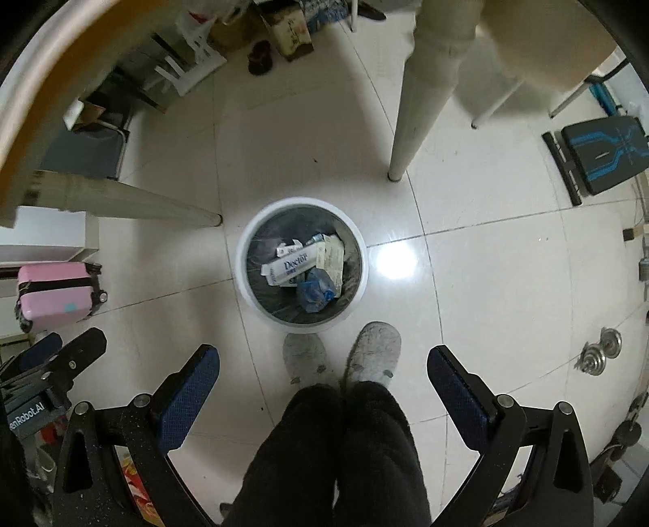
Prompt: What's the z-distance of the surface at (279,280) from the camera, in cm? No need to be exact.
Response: Roughly 49 cm.

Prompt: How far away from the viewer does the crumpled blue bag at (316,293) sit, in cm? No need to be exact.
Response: It's roughly 50 cm from the lens.

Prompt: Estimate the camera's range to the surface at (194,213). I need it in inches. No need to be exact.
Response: The depth is 23 in.

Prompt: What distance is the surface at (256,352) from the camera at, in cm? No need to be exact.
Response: Around 73 cm.

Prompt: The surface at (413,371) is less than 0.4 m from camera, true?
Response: no

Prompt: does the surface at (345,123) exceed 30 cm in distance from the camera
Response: yes

